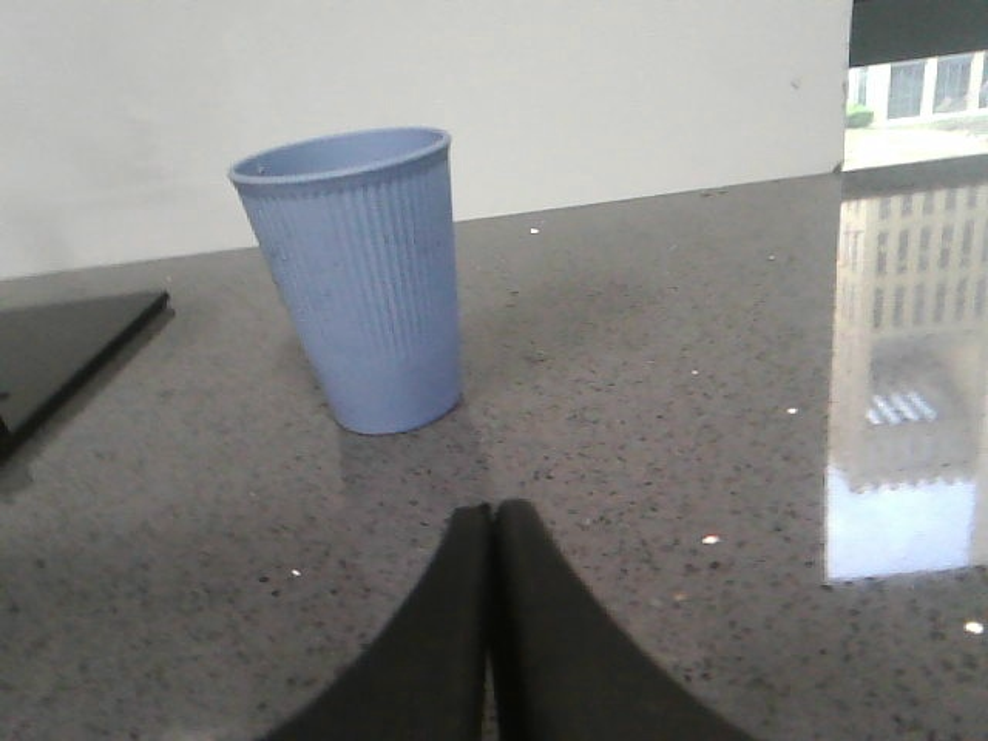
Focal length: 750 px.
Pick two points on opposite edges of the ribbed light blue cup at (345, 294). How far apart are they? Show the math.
Physical size ≈ 12.3 cm
Edges: (338, 135), (352, 430)
Apparent size = sqrt((352 - 338)^2 + (430 - 135)^2) = 295 px
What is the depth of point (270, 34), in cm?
52.4
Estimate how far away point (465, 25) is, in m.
0.517
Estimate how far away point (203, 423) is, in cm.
33.6
